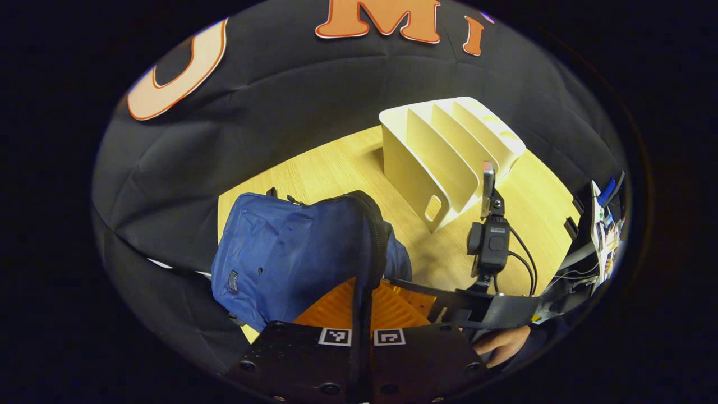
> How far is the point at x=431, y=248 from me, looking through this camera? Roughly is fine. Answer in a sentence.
The depth of the point at x=431, y=248 is 35 cm.
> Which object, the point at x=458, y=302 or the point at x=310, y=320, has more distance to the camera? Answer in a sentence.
For the point at x=458, y=302 versus the point at x=310, y=320, the deeper object is the point at x=458, y=302.
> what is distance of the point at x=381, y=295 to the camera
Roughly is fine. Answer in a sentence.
From the viewpoint of this photo, the point at x=381, y=295 is 11 cm away.
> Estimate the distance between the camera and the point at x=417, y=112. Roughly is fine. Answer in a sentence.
Looking through the camera, the point at x=417, y=112 is about 37 cm away.
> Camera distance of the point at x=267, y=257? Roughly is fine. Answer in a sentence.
The distance from the camera to the point at x=267, y=257 is 30 cm.
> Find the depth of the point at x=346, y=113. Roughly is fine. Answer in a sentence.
The camera is separated from the point at x=346, y=113 by 47 cm.
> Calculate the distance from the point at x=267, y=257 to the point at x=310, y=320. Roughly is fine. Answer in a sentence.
In the real scene, the point at x=267, y=257 and the point at x=310, y=320 are separated by 27 cm, point to point.
